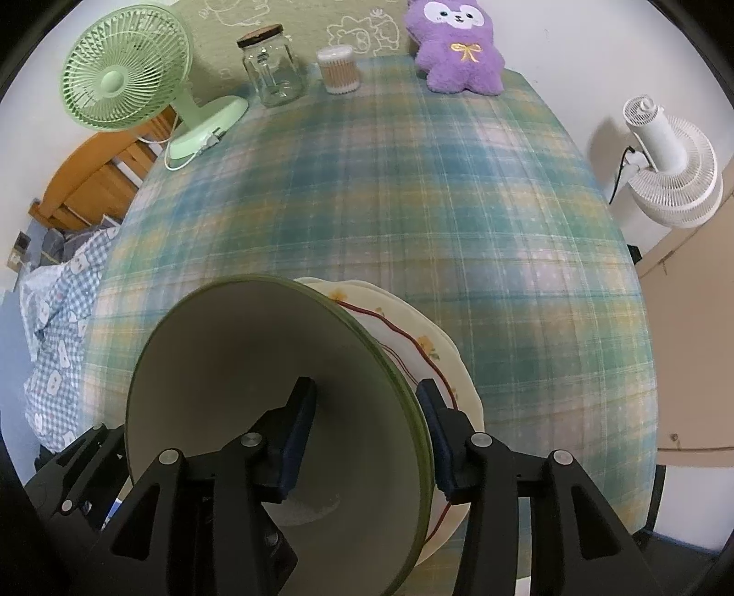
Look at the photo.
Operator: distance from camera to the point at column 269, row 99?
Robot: 33.8 centimeters.
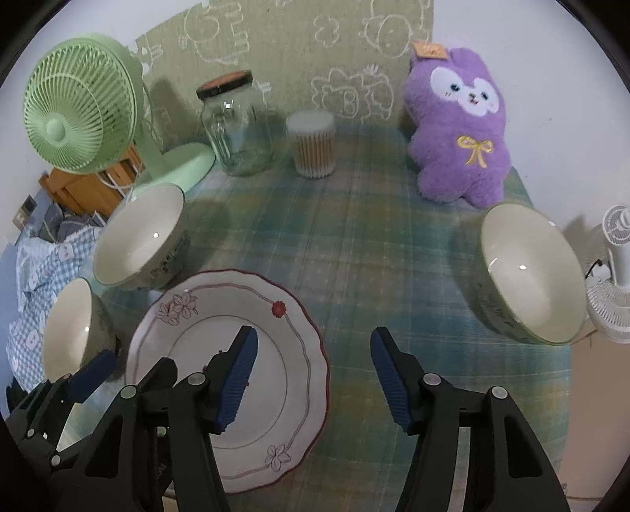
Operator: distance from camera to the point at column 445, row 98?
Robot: 18.4 centimeters.
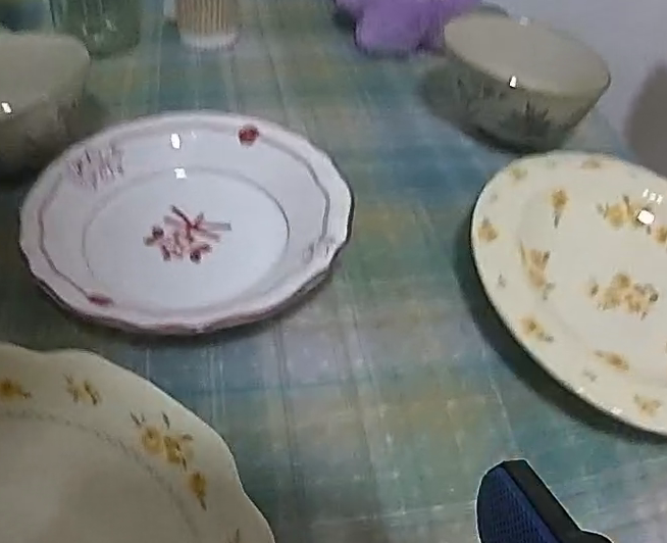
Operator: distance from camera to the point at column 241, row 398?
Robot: 27.8 centimeters.
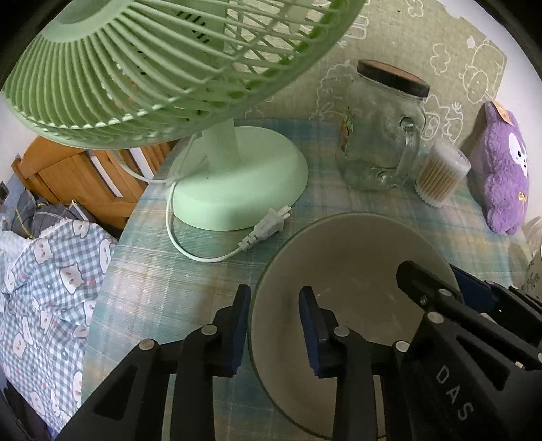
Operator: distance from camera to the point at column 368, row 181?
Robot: 20.5 centimeters.
